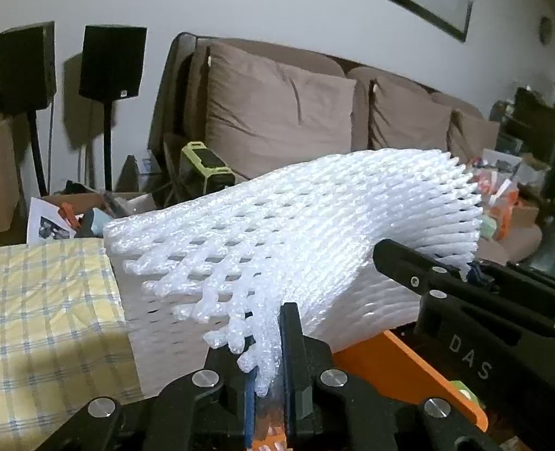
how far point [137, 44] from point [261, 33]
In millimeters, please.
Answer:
509
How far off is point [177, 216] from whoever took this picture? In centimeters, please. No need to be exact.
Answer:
11
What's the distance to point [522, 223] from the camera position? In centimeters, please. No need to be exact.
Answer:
138
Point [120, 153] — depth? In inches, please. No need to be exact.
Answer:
43
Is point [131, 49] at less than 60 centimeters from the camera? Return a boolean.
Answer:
False
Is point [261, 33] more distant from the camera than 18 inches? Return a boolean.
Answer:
True
